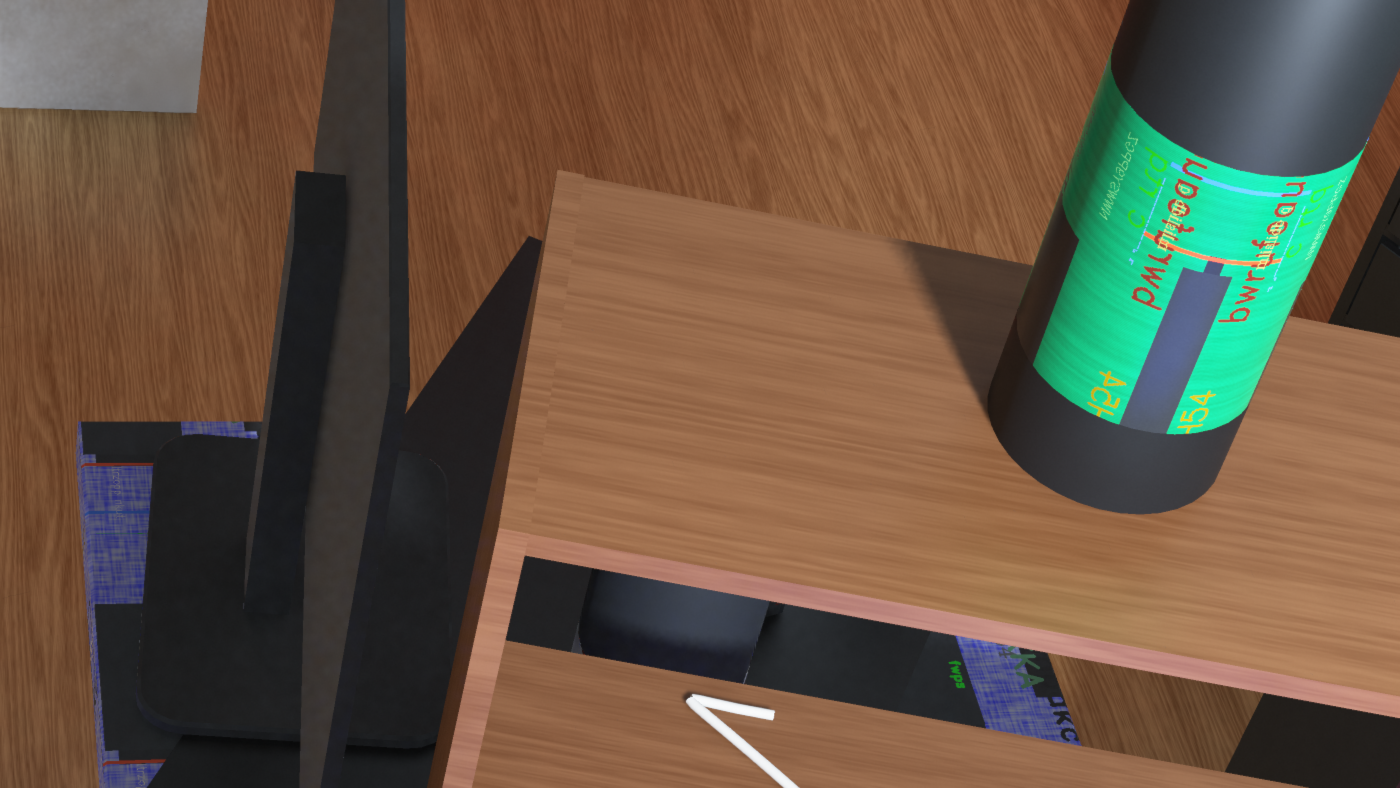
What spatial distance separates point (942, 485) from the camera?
103.0cm

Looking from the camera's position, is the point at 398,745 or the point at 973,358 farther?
the point at 398,745

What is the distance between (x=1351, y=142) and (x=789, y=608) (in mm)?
822

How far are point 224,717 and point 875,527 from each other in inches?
25.63

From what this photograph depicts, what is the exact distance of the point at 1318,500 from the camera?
3.489ft

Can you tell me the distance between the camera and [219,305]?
3056 mm

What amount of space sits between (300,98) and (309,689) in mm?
1961

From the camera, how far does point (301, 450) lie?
5.051ft

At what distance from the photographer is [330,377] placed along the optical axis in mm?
1489

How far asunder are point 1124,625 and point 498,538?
0.699 feet

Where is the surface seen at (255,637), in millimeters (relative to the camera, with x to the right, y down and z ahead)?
(-242, 133, 1610)

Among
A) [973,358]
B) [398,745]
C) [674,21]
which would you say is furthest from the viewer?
[674,21]

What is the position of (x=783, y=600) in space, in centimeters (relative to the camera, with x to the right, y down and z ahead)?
(2.8, 6.9, 98.7)

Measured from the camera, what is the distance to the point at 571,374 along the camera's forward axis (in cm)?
103.4

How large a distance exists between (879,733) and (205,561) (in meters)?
0.50

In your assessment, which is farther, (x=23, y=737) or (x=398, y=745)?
(x=23, y=737)

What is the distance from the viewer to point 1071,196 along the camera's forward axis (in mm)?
989

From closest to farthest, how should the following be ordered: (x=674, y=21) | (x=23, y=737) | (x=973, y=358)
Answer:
1. (x=973, y=358)
2. (x=23, y=737)
3. (x=674, y=21)

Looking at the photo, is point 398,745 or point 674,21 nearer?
point 398,745

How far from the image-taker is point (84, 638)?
2700mm

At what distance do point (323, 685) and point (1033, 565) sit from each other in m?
0.46

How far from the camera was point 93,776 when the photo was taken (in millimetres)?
2590

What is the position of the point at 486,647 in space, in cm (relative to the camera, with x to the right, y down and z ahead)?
(-7.3, 8.7, 101.2)
